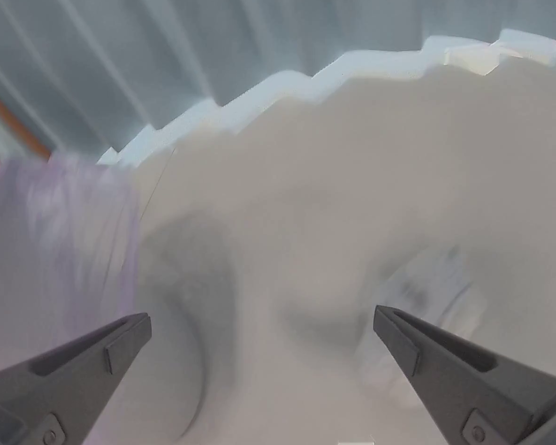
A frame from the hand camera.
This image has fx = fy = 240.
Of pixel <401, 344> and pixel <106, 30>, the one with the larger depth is pixel <106, 30>.
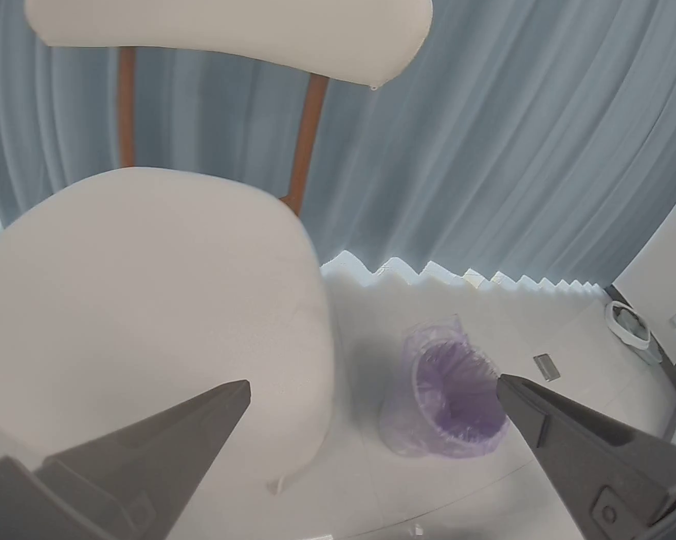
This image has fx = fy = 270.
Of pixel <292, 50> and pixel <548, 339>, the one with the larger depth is pixel <548, 339>.
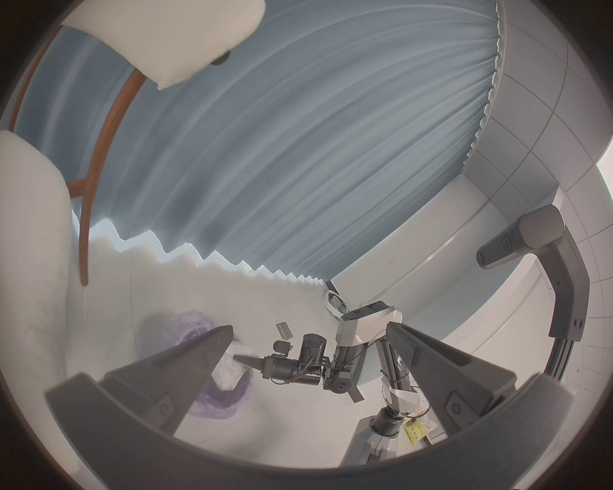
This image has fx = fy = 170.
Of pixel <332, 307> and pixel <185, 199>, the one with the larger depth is pixel <332, 307>.
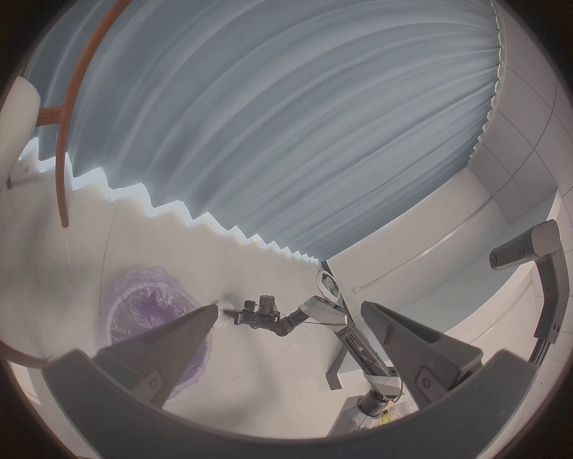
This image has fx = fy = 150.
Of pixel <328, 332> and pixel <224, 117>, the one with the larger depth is pixel <328, 332>.
